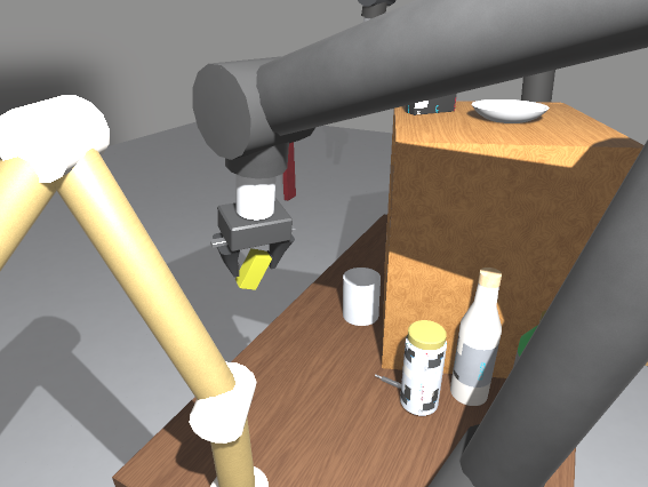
distance the bowl at (509,106) to the jar at (423,367): 46 centimeters
camera range to the jar at (423,367): 65 centimeters
the bottle at (478,342) observed depth: 66 centimeters
camera-to-mug at (361,297) distance: 87 centimeters
3D distance between the bottle at (478,342) and the spot at (455,181): 24 centimeters
distance camera to the spot at (404,271): 70 centimeters
straight-line distance the spot at (520,445) to the mug at (361,297): 51 centimeters
the bowl at (509,106) distance from viewpoint: 76 centimeters
